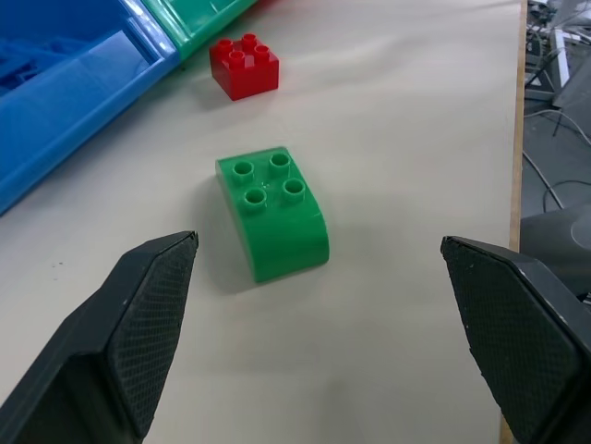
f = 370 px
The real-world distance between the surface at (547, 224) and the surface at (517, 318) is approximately 401 millimeters.
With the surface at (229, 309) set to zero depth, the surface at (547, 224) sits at 264 millimeters.
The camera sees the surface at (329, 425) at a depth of 104 millimeters.
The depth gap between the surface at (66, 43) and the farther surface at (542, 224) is 214 millimeters.
